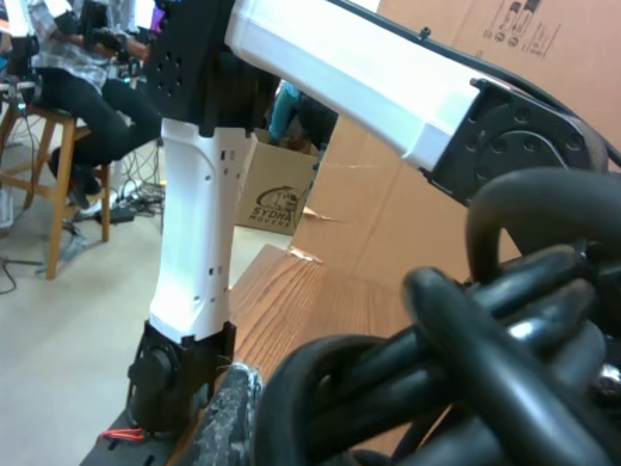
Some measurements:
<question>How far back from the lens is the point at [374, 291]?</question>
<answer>38.8 in</answer>
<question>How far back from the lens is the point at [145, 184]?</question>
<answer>113.2 in</answer>
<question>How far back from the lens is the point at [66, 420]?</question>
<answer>54.1 in</answer>
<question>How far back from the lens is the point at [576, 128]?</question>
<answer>8.1 in</answer>
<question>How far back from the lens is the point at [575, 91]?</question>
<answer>32.7 in</answer>
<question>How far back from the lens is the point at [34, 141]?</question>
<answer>89.2 in</answer>
